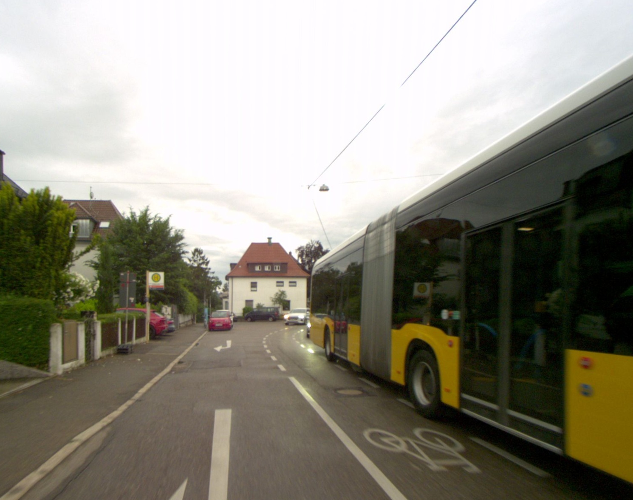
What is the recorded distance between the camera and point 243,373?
974cm

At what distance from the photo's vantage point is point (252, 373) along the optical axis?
964cm

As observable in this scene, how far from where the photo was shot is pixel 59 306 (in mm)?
10761

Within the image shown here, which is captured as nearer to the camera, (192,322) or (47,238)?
(47,238)

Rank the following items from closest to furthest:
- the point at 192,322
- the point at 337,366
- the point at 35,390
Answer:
1. the point at 35,390
2. the point at 337,366
3. the point at 192,322

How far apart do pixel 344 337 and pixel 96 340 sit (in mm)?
7448

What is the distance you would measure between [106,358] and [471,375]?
36.4 feet

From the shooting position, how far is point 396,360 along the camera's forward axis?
6297 millimetres

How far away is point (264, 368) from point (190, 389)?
3.06m

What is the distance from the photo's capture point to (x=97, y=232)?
104 feet

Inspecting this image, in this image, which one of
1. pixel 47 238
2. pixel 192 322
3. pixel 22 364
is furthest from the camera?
pixel 192 322

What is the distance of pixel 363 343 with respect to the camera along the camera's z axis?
7.91m

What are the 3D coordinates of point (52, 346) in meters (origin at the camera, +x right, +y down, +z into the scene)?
(-6.19, 2.19, 7.84)

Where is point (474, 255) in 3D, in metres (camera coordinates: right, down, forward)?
(2.16, 0.13, 6.21)

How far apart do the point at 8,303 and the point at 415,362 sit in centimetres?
877

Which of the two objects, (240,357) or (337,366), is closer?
(337,366)

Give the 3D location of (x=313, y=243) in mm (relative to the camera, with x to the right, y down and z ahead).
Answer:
(-1040, -1056, 67068)

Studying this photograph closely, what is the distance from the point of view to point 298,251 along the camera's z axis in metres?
66.6

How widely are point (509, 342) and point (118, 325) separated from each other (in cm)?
1235

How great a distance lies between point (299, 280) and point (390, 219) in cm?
5367

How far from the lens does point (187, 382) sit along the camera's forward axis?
28.2ft

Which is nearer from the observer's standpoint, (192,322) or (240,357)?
(240,357)

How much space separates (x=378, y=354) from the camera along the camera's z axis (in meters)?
7.09
